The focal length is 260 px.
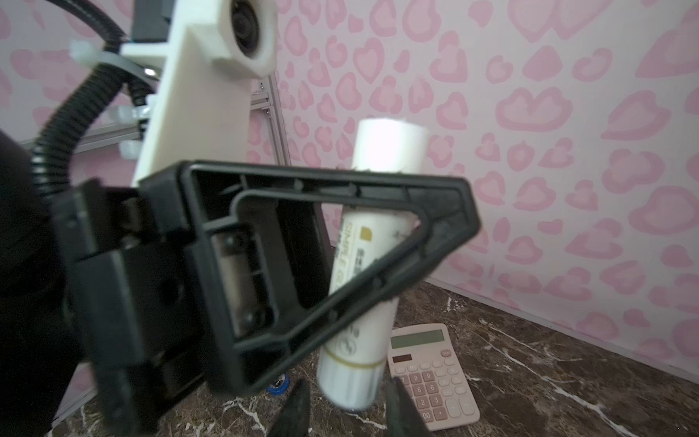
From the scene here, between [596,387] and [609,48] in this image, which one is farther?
[596,387]

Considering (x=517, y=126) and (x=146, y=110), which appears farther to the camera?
(x=517, y=126)

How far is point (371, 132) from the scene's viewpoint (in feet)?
0.270

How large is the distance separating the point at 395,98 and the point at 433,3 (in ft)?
0.506

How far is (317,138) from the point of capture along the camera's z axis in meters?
0.715

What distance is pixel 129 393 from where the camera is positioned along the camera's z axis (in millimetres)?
63

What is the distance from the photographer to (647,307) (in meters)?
0.448

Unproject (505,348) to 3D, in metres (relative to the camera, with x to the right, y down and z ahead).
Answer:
(0.289, 0.227, 0.491)

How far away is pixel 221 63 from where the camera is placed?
0.337ft

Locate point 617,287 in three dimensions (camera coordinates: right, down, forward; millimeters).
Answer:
(464, 111, 461)

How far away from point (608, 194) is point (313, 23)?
635mm

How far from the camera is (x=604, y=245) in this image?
0.449 m

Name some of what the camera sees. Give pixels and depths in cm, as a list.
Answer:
- pink calculator (431, 376): 43.6 cm
- white glue stick (372, 155): 8.1 cm

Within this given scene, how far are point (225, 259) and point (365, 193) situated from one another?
0.144ft

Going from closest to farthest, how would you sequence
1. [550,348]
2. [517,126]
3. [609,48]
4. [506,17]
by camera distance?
[609,48]
[506,17]
[517,126]
[550,348]

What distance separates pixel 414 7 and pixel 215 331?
1.877ft

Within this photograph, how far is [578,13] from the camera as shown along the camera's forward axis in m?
0.366

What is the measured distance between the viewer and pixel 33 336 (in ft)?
0.342
